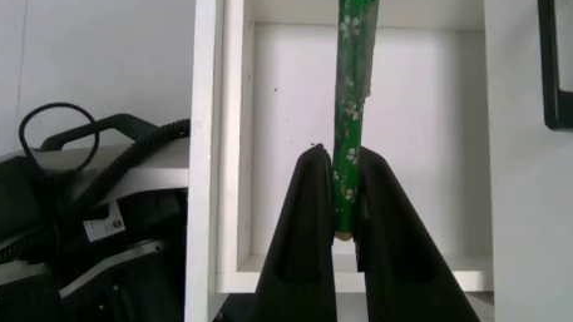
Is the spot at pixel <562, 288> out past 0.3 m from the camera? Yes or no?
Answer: No
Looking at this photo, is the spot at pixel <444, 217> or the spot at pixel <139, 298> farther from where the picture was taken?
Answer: The spot at pixel <139, 298>
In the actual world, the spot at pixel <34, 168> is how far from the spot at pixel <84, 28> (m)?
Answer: Approximately 0.445 m
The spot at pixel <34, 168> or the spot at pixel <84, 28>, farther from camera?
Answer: The spot at pixel <84, 28>
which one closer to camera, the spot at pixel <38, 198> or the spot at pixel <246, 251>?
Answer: The spot at pixel <246, 251>
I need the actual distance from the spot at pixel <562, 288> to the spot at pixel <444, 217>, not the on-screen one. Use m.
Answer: Approximately 0.249 m
